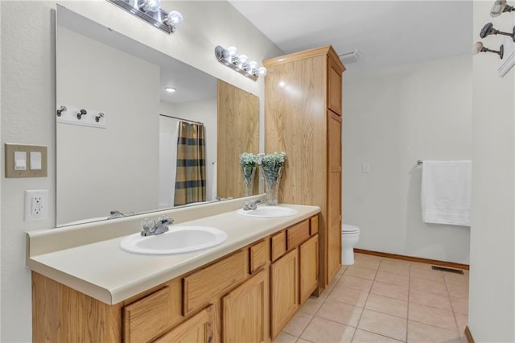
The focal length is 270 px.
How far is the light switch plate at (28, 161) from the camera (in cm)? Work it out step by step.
Edges: (4, 161), (47, 161)
True size ≈ 15.9 cm
Size in the image = 47 - 4 = 43 px
Depth = focal length · true size / size in the image = 270 · 15.9 / 43 = 99.8 cm
